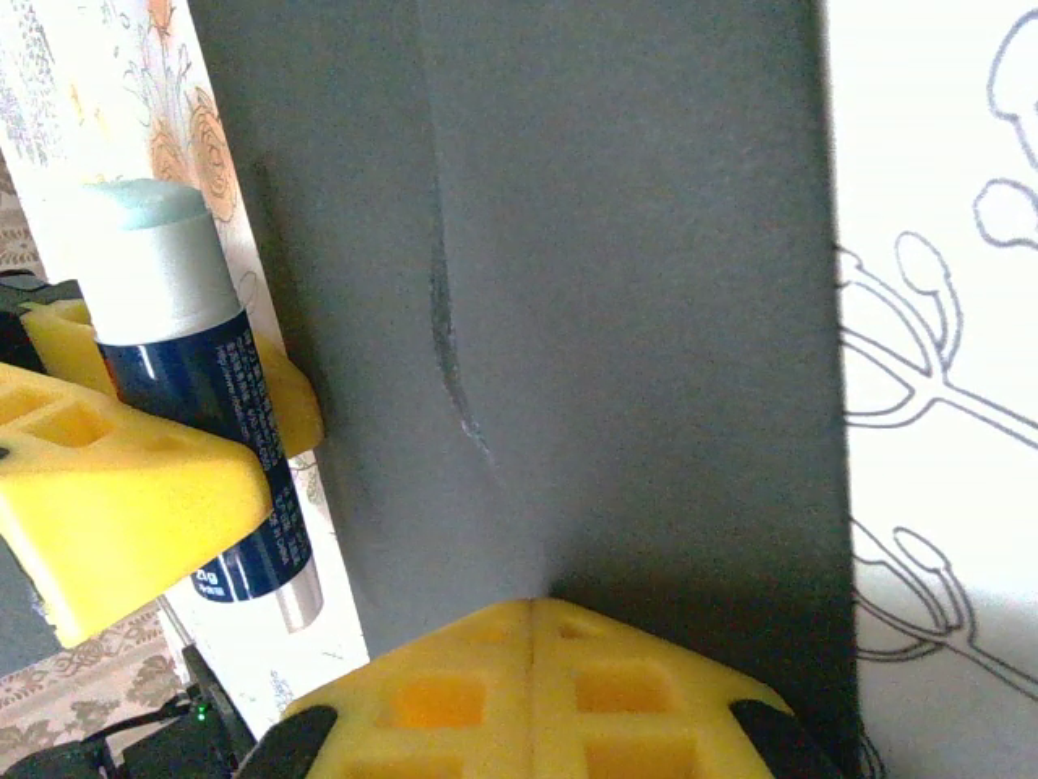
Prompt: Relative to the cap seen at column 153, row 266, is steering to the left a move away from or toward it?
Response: toward

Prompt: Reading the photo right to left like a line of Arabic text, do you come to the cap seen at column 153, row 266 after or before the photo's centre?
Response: after

